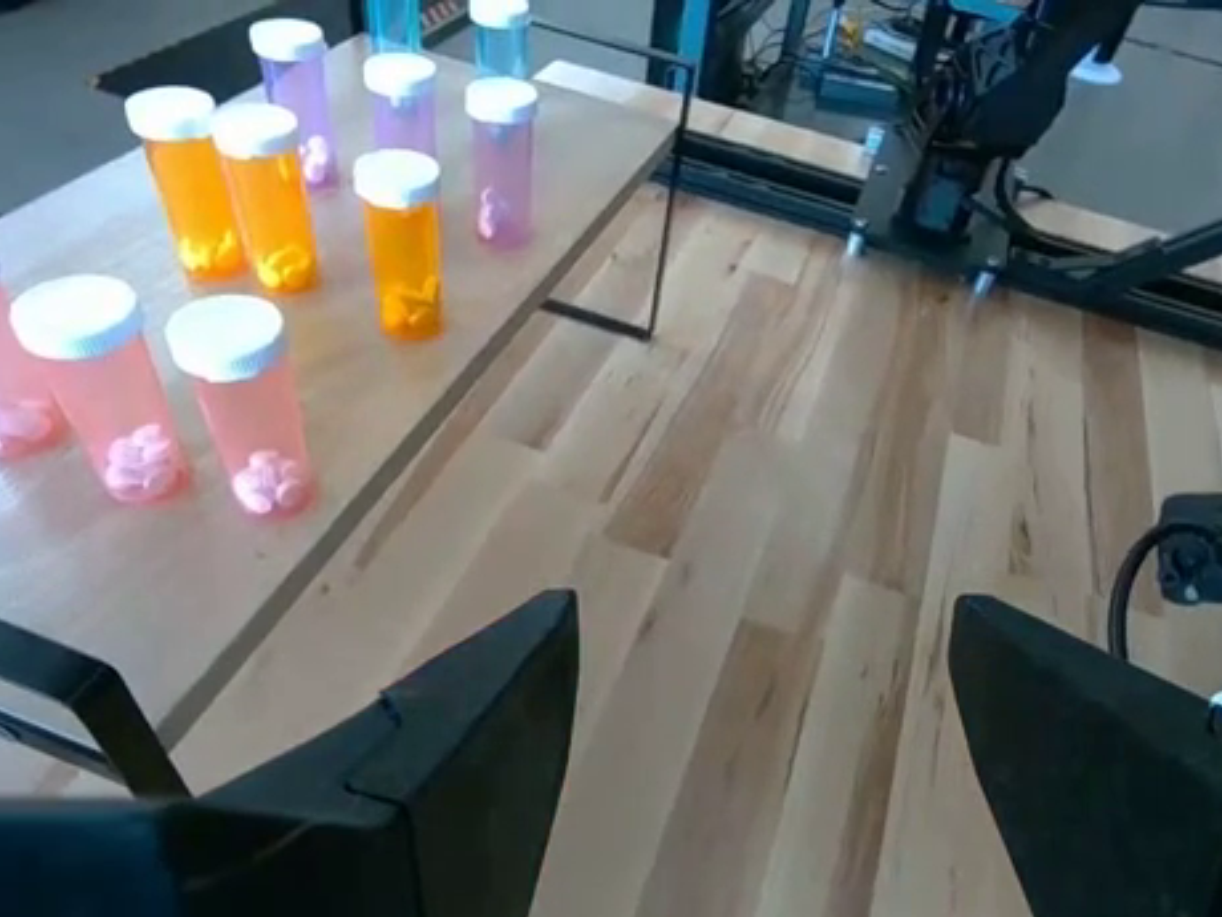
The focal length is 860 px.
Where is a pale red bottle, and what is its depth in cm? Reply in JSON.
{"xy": [224, 328], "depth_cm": 21.1}
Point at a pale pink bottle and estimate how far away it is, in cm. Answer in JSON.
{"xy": [75, 317], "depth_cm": 20.4}
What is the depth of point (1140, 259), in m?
0.65
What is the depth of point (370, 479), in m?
0.26
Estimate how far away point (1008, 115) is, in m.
0.61
